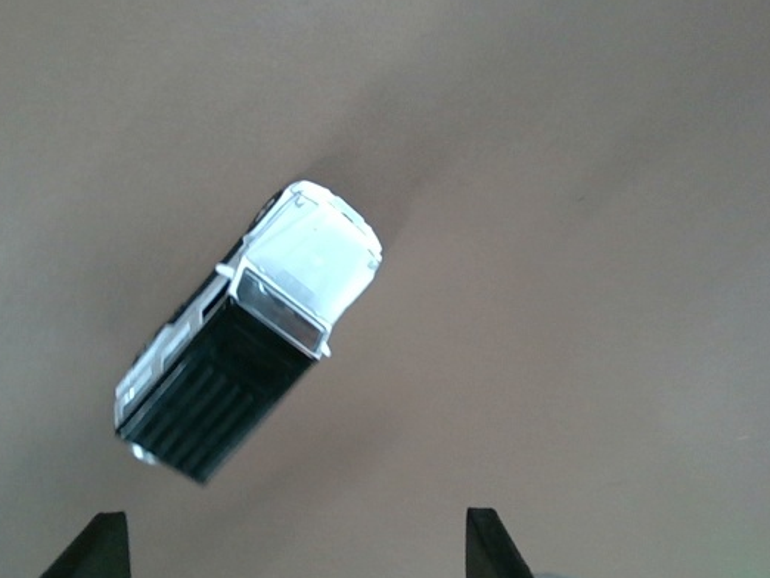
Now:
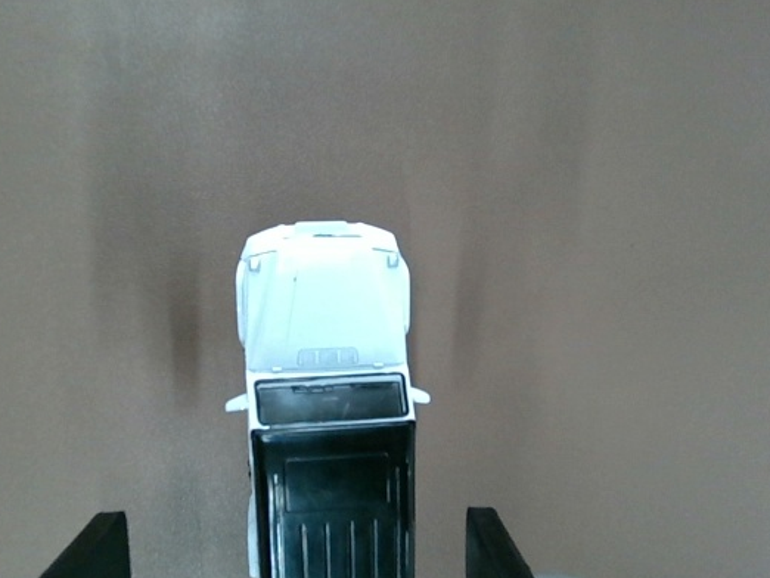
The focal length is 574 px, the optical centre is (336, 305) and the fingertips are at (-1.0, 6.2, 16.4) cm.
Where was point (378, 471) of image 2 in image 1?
[276, 368]
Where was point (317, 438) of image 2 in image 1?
[261, 326]
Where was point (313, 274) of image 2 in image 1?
[326, 235]
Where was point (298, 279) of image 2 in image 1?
[317, 231]
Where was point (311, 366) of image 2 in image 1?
[282, 285]
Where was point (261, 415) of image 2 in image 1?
[238, 289]
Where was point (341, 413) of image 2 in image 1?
[281, 323]
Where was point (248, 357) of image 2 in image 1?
[249, 251]
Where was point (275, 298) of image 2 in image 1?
[293, 231]
